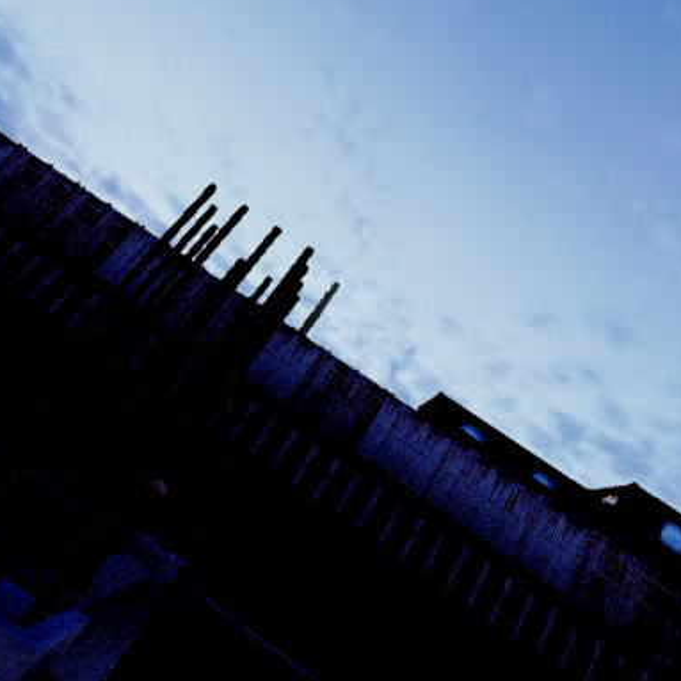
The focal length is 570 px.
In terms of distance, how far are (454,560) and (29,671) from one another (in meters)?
10.7

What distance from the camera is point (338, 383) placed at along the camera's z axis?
14.6m

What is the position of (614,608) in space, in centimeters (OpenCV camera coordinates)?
(647, 632, 1409)

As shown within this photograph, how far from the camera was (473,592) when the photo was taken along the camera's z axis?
11.2m

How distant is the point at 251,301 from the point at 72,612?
1317mm

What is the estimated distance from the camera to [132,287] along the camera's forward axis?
14.4 meters

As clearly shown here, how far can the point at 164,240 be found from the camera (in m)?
1.98

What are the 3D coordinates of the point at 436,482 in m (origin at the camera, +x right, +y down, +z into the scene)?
(2.33, 3.45, 14.24)

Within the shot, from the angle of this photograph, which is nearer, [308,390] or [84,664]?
[84,664]

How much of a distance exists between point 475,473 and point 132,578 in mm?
11312

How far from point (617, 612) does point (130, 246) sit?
1504 centimetres

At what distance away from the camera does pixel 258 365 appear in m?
14.3

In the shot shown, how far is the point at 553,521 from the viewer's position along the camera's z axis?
14.5 meters

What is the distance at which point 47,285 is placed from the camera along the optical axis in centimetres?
1149

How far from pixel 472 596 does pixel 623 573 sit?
5.51m

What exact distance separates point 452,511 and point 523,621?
3246 mm

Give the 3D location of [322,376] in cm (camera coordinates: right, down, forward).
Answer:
(-48, 87, 1456)

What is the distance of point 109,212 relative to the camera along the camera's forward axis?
48.9ft

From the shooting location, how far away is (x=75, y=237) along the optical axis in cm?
1451
